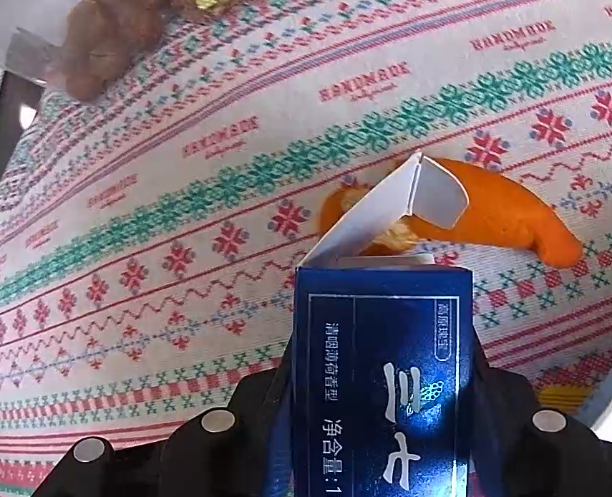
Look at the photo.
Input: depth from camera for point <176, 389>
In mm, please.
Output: Point <176, 389> sits about 201 millimeters away.
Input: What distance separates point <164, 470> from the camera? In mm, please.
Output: Roughly 69 millimeters from the viewpoint.
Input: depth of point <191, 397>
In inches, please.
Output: Estimated at 7.8 inches.
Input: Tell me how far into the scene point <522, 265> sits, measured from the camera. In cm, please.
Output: Depth: 15.7 centimeters.
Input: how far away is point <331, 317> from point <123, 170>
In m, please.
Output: The distance is about 0.188 meters.
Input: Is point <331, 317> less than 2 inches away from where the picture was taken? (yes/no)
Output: No
